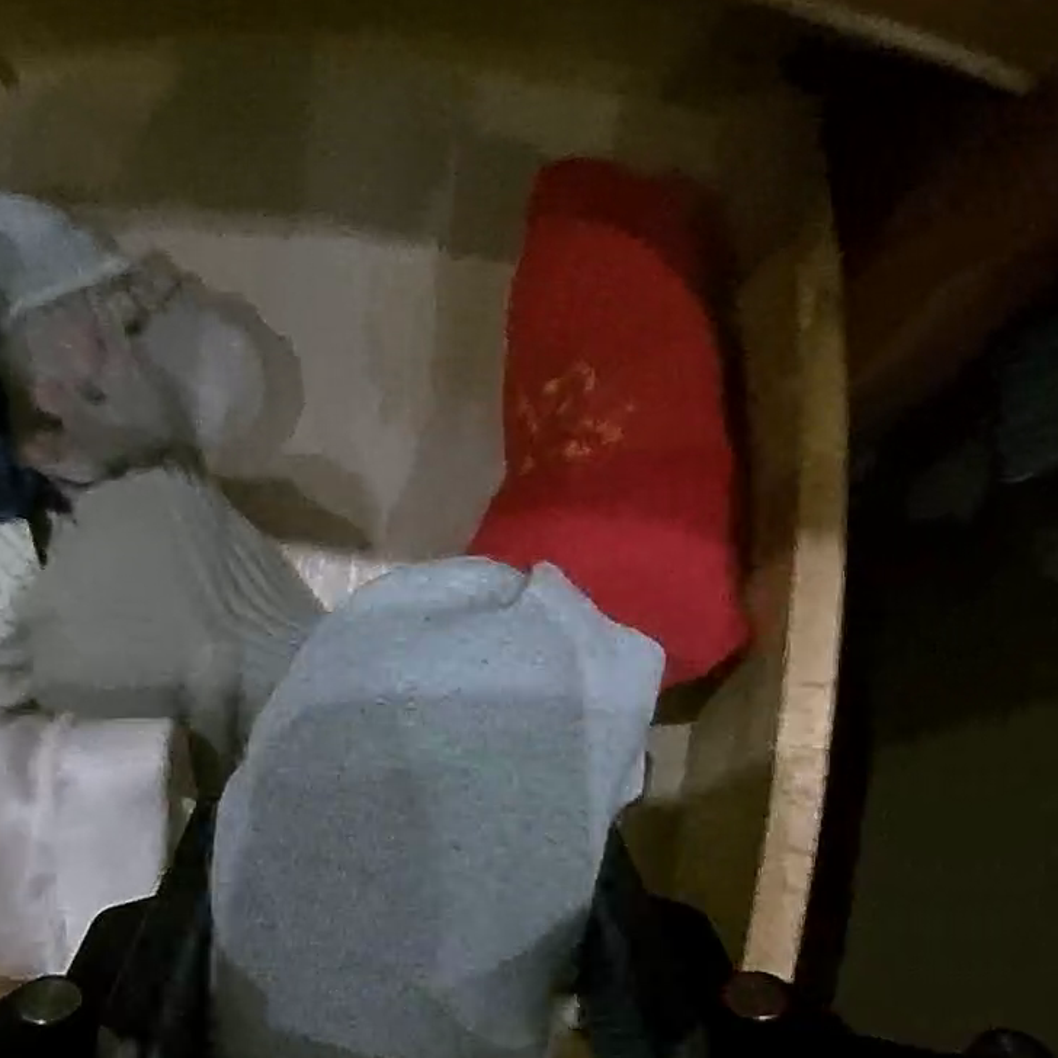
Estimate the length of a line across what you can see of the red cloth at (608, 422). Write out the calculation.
Real size ≈ 4.7 cm
Edge pixels: (504, 429), (726, 415)
Size in pixels = √((726 - 504)² + (429 - 415)²) = 222 px
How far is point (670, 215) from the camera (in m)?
0.193
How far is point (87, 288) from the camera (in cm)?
21.8
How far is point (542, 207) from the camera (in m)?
0.203
